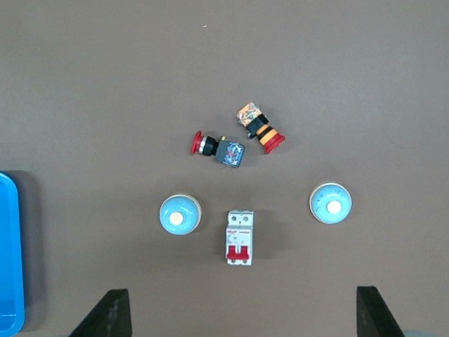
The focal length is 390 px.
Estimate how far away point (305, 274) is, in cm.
61.3
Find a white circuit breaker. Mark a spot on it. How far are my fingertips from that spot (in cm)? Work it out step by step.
Where the fingertips would meet: pixel (243, 294), depth ≈ 16.4 cm
White circuit breaker: pixel (240, 220), depth ≈ 56.7 cm
Ahead = object depth - fingertip depth = 56.7 - 16.4 = 40.3 cm
Right of the fingertips ≈ -3.0 cm
Down from the fingertips ≈ 3.7 cm
Total distance = √(ahead² + right² + down²) = √(40.3² + (-3.0)² + 3.7²) = 40.6 cm
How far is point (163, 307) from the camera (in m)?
0.620
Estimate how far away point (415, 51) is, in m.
0.590
